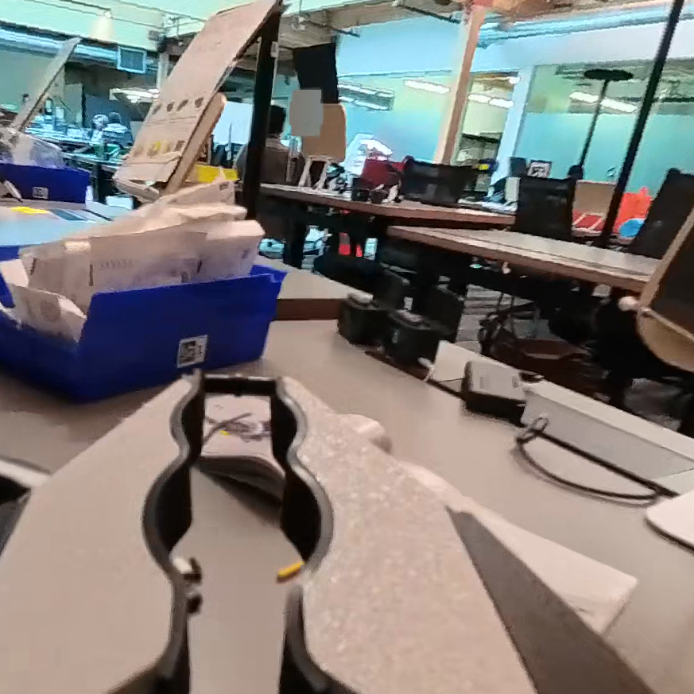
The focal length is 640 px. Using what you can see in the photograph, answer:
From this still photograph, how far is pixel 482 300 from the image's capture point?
5.070 metres

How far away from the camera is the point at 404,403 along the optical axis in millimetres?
690

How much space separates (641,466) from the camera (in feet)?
2.078

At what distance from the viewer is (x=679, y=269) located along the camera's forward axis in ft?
1.683

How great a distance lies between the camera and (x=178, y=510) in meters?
0.098

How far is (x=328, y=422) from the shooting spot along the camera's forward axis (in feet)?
0.377

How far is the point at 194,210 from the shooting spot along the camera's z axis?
2.086ft
